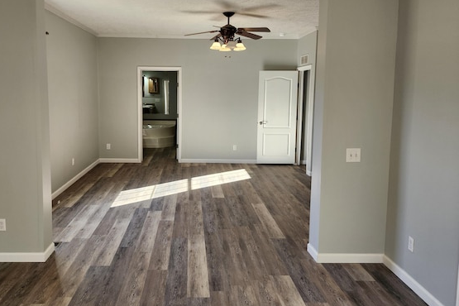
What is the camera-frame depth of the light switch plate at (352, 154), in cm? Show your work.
Edge pixels: (345, 155), (360, 155)
Real size across the view ~ 13.7 cm
Apparent size = 360 - 345 = 15 px
Focal length ~ 310 px
Depth = focal length * real size / apparent size = 310 * 13.7 / 15 = 283.1 cm
